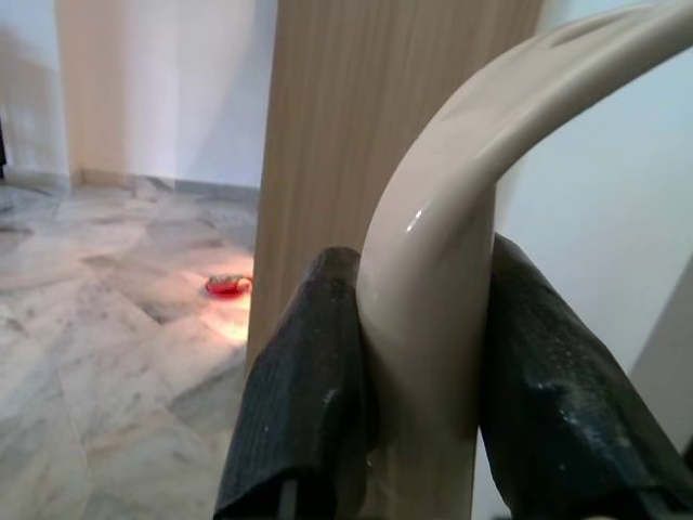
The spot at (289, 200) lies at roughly 87.2 cm from the camera.
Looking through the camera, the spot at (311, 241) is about 90.6 cm away.
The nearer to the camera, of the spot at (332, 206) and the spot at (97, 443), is the spot at (332, 206).
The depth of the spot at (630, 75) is 8.4 cm.
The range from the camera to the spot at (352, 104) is 82.1 cm.
